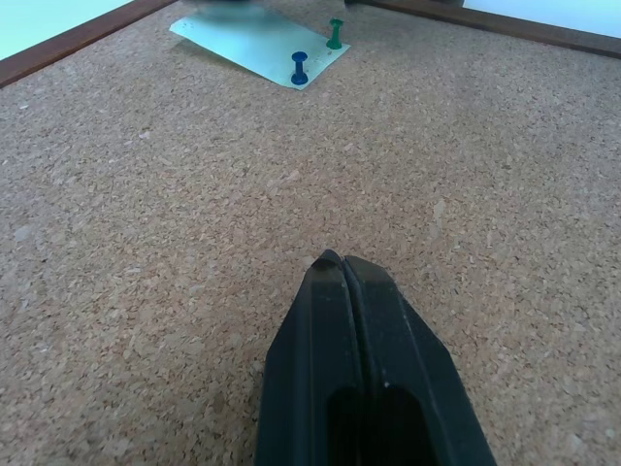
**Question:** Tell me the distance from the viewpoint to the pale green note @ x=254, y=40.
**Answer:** 19.5 cm.

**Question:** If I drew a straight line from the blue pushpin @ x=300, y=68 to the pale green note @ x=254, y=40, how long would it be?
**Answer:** ~4.4 cm

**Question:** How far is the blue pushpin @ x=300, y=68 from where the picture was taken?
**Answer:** 16.8 cm or so.

